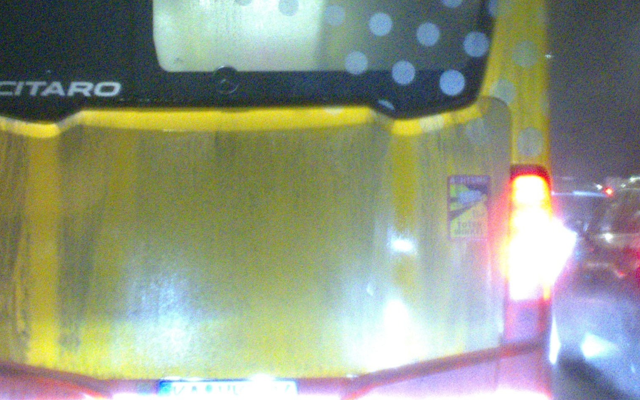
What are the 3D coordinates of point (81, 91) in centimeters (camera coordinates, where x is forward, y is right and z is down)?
(533, -88, -40)

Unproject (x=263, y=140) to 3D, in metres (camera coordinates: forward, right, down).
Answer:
(5.37, -0.21, -0.22)

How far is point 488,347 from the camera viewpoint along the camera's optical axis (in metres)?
5.42

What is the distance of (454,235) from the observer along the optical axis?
17.8 feet

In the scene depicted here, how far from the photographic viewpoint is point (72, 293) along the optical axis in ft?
17.6

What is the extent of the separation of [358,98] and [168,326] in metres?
1.11

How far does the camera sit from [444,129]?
17.7ft

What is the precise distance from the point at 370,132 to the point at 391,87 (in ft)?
0.62

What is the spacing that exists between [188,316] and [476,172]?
1.20m

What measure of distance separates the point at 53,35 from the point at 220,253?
1010 mm

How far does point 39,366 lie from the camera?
537 cm

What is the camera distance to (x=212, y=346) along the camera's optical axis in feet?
17.6

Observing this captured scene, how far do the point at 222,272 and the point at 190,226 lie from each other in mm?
204

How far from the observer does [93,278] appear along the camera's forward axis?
5.36m

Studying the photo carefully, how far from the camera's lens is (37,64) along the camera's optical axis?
5376mm

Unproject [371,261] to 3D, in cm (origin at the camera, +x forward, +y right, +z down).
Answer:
(540, 19, 23)

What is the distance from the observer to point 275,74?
17.6 ft

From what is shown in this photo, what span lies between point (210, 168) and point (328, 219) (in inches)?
18.9
